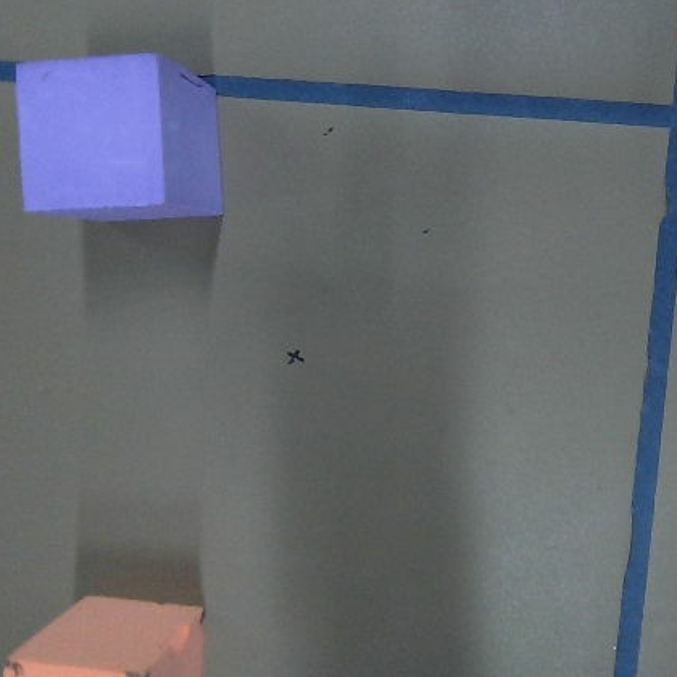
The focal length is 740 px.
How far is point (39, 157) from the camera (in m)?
0.297
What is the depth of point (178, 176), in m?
0.306
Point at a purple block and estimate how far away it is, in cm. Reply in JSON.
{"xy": [118, 129], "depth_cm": 29.4}
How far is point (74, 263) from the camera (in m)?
0.359
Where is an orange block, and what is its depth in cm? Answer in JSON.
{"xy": [103, 637], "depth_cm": 32.4}
